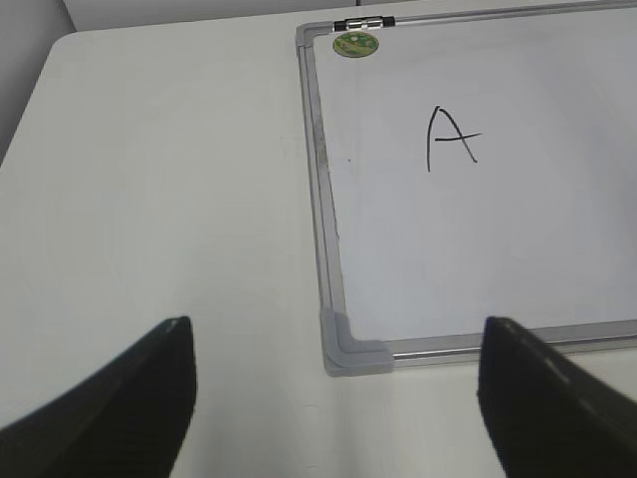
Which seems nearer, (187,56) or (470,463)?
(470,463)

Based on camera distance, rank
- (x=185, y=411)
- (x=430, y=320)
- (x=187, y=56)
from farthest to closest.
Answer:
(x=187, y=56)
(x=430, y=320)
(x=185, y=411)

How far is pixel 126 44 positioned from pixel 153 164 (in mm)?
226

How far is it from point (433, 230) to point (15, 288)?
0.337 meters

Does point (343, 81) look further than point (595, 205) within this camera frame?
Yes

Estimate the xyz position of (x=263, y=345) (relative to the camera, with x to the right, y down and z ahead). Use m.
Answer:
(-0.039, 0.076, 0.356)

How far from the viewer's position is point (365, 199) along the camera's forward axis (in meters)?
0.431

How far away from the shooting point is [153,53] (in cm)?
58.8

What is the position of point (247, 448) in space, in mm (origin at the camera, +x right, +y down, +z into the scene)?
(-44, 130, 314)

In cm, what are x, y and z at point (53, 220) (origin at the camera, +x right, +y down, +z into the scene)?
(-23.1, -1.6, 43.3)

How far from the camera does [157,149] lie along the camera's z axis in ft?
1.591

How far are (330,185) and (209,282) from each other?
138 millimetres

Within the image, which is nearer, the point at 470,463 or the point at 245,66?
the point at 470,463

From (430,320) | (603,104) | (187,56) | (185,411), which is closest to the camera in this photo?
(185,411)

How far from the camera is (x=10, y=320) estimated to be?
37.6cm

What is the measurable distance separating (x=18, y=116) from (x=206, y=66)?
231mm

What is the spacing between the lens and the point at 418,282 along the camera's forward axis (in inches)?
14.92

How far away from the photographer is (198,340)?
0.361 metres

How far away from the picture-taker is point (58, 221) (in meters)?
0.433

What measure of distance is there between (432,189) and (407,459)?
0.223 meters

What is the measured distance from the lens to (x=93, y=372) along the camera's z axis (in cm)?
34.8

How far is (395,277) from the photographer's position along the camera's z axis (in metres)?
0.382

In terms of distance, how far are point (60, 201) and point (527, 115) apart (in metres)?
0.450
